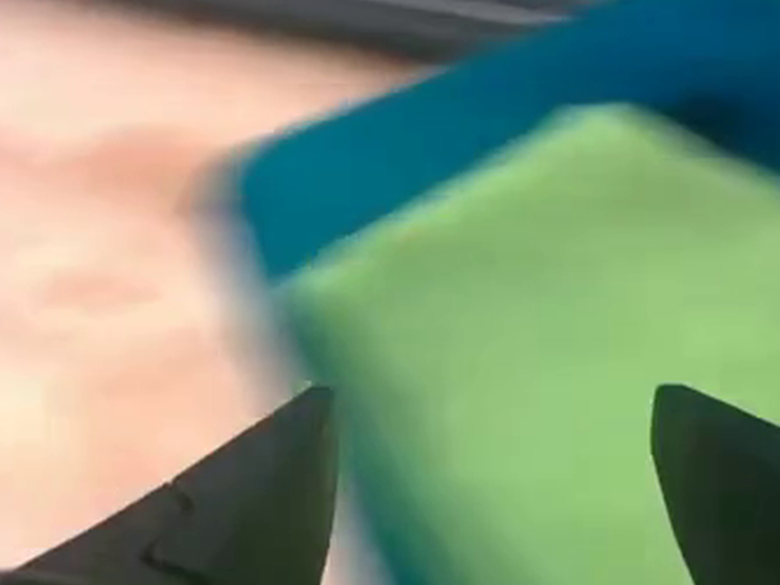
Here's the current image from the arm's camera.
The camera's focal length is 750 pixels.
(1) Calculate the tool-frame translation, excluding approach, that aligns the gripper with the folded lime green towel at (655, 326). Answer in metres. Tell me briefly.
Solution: Move the gripper 0.05 m right and 0.02 m down.
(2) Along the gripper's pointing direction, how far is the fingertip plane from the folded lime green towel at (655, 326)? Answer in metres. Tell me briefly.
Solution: That'd be 0.08 m.
